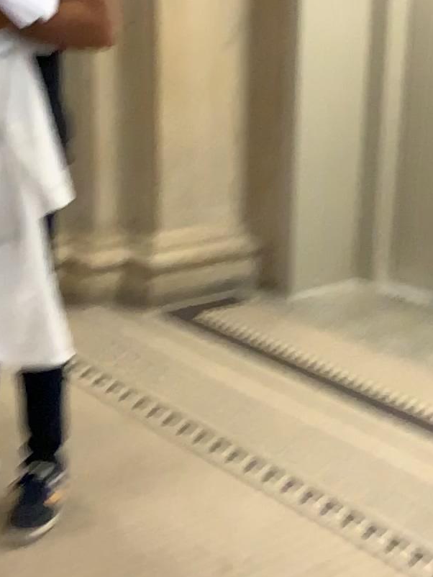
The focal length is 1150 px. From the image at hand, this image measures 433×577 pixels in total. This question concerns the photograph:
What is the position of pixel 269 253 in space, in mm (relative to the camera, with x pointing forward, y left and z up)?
(4898, -227, 149)

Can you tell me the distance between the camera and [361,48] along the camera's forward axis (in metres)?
4.66

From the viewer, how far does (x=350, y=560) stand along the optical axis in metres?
2.83

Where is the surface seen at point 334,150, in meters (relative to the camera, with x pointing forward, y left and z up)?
(4.74, -0.49, 0.57)

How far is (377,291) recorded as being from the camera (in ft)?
16.1

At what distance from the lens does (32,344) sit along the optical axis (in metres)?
2.77

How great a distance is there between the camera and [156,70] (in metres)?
4.47

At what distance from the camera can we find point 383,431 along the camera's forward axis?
3.59 metres

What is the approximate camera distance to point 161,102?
4.52 metres

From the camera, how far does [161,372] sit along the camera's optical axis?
4053 millimetres

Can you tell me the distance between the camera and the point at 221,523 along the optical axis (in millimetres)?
3008
